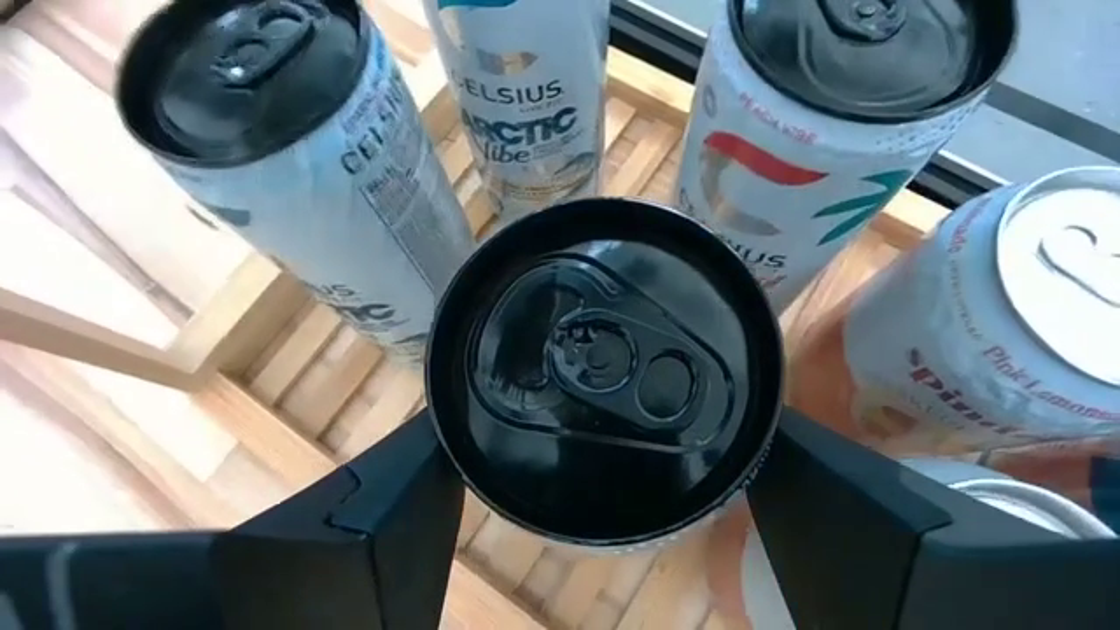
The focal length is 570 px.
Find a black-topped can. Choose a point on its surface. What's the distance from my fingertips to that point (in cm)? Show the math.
Where the fingertips would meet: at (610, 416), depth ≈ 10.9 cm
Black-topped can: at (604, 356), depth ≈ 9.1 cm
Ahead = object depth - fingertip depth = 9.1 - 10.9 = -1.8 cm
Right of the fingertips ≈ -0.3 cm
Down from the fingertips ≈ -1.3 cm
Total distance = √(ahead² + right² + down²) = √((-1.8)² + (-0.3)² + (-1.3)²) = 2.2 cm
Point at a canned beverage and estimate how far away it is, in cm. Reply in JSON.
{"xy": [842, 84], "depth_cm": 11.1}
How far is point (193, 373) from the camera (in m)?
0.239
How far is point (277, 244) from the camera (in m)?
0.137
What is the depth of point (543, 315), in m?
0.095
